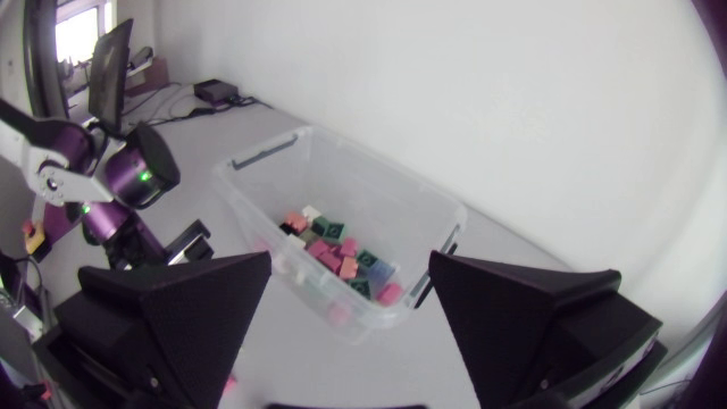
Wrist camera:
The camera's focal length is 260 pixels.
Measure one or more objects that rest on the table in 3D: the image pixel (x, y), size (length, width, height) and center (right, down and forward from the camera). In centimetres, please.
- clear plastic bin: [401, 217]; [28.9, 20.0, 17.8]; [-5.3, 4.9, 34.8] cm

